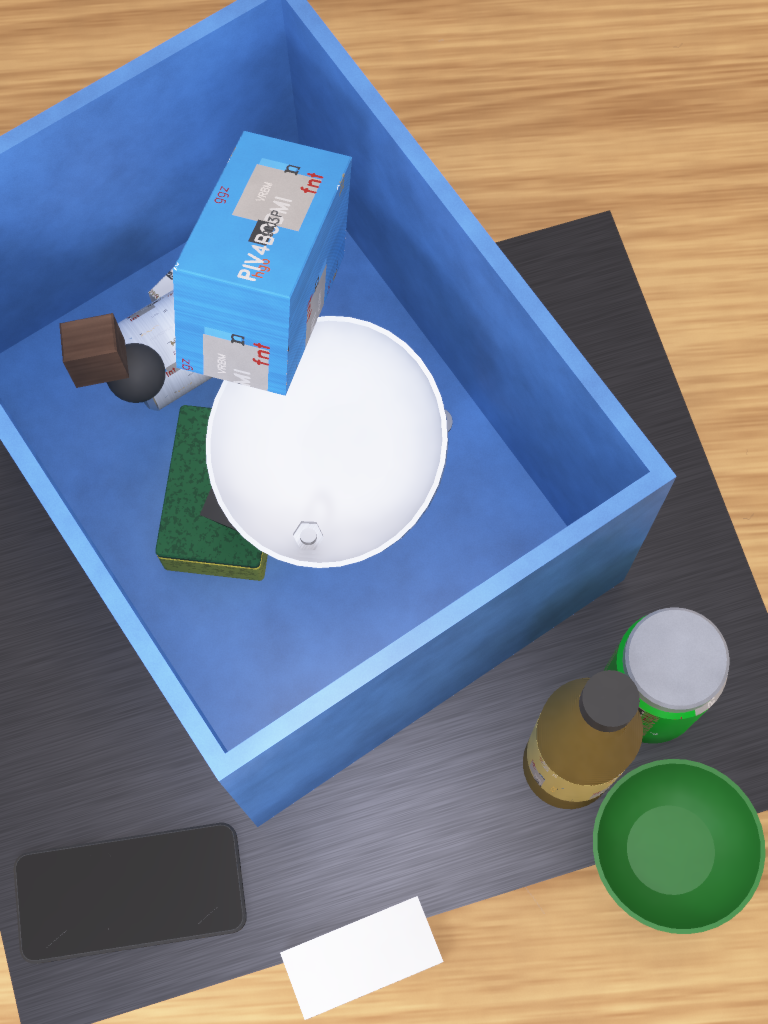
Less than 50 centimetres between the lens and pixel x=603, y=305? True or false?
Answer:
false
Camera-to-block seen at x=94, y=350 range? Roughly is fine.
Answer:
approx. 98 centimetres
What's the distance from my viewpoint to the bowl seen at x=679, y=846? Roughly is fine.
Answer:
approx. 101 centimetres
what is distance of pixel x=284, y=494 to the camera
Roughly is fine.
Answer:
approx. 98 centimetres
